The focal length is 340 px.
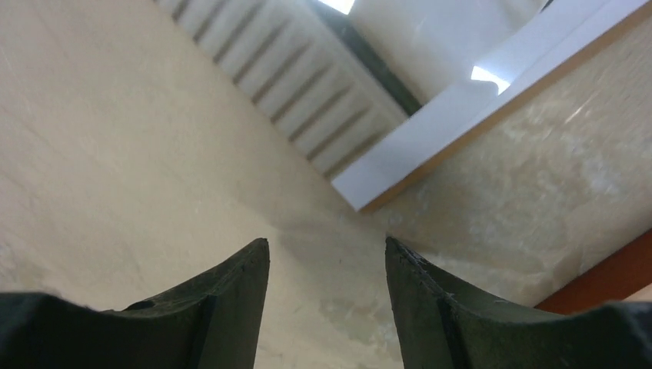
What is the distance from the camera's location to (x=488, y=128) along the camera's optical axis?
11.8 cm

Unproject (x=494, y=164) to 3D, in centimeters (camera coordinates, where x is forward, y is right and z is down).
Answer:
(12.4, 6.0, -0.9)

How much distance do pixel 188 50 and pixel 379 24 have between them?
2.96 inches

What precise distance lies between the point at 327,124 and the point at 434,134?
4.0 cm

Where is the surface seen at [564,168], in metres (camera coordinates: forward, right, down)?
(0.119, 0.083, -0.007)

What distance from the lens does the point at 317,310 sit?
0.596 ft

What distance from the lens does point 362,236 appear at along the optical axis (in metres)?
0.152

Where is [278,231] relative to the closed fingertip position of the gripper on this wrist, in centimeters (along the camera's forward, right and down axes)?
(1.4, -2.4, -0.5)

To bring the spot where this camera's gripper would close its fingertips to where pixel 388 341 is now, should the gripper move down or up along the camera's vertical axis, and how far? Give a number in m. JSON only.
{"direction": "down", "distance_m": 0.056}

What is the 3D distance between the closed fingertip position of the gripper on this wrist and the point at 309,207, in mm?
20

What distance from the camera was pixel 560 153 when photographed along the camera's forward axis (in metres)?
0.117

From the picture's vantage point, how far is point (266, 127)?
5.43 inches

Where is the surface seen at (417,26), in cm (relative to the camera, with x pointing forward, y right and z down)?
(10.6, 2.7, -5.2)

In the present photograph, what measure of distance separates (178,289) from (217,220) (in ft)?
0.277

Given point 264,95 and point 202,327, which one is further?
point 264,95

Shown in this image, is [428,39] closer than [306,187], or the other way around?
[428,39]

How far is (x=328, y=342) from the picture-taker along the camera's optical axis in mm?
192

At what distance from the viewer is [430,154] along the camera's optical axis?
0.126 metres

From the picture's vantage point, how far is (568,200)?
12.3 centimetres

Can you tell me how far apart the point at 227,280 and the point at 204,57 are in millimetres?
88

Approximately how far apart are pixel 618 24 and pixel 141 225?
0.219 m

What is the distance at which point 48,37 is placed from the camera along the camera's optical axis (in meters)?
0.143

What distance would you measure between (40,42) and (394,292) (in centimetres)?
18.6

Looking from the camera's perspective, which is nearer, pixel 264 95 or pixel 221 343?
pixel 221 343

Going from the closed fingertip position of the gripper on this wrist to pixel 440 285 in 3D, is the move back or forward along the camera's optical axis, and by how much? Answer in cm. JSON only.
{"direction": "back", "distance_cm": 5.9}

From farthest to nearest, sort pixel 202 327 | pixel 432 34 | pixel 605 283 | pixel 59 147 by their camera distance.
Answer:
pixel 59 147 > pixel 605 283 > pixel 432 34 > pixel 202 327

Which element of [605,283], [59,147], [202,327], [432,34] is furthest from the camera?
[59,147]
